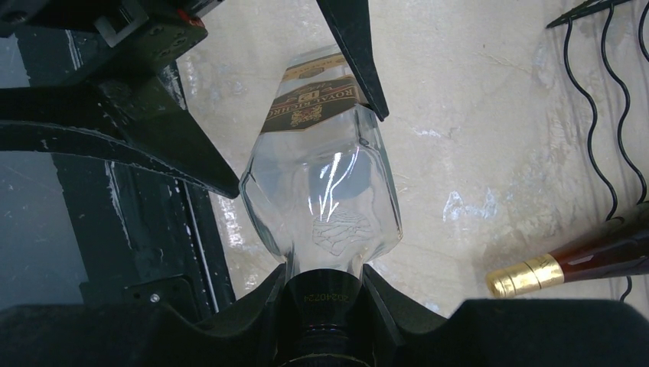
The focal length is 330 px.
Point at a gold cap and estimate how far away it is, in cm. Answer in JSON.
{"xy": [535, 274], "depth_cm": 31.3}
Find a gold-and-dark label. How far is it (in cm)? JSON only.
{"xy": [321, 99], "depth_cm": 17.7}
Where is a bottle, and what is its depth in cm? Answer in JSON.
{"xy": [607, 254], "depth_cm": 30.6}
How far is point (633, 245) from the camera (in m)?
0.30
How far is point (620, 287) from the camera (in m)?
0.37
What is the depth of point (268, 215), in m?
0.14
